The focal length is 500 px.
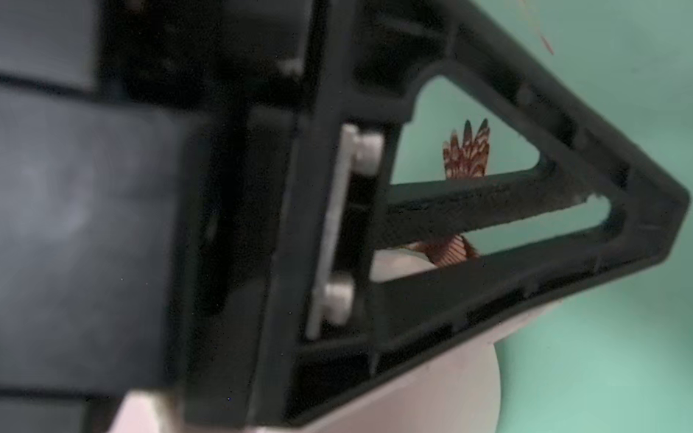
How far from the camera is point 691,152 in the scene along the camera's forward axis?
0.14 m

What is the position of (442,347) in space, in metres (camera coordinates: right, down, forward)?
(0.018, 0.022, 0.089)

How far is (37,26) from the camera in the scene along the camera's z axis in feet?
0.16

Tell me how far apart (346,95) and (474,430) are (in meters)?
0.11

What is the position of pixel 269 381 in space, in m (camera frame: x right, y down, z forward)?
(-0.011, 0.022, 0.076)

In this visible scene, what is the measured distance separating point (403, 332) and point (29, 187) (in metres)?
0.06

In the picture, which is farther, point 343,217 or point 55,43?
point 343,217

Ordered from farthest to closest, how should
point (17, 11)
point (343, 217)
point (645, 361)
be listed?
1. point (645, 361)
2. point (343, 217)
3. point (17, 11)

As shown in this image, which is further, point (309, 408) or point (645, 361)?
point (645, 361)

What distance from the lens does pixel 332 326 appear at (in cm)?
8.0

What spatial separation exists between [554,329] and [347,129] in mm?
117

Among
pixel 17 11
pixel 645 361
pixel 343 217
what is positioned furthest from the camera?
pixel 645 361

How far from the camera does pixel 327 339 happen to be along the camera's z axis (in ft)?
0.26

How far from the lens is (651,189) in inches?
3.56

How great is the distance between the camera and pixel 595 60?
15.6cm

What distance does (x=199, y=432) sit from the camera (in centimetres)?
8.1

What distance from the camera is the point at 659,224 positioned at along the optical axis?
0.311 ft

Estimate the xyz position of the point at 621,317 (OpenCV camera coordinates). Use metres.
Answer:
(0.085, 0.029, 0.144)

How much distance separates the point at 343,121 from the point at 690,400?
134mm

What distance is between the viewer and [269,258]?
7.0 centimetres

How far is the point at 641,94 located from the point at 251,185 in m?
0.14

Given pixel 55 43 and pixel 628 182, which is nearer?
pixel 55 43

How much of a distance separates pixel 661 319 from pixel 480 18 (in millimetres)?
118
